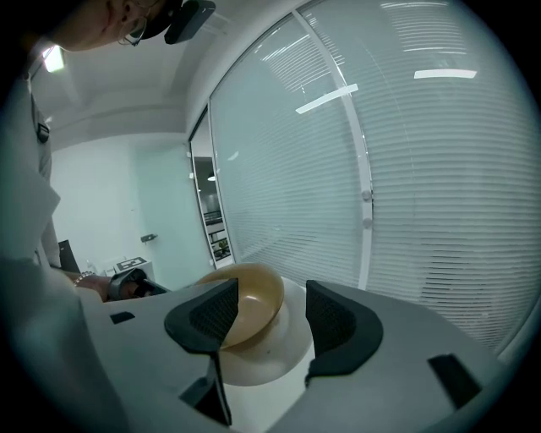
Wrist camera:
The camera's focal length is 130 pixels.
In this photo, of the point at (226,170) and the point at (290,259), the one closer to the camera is the point at (290,259).
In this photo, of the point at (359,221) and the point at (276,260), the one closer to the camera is the point at (359,221).
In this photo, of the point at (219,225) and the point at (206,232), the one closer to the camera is the point at (206,232).
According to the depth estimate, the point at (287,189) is 632 millimeters from the camera.
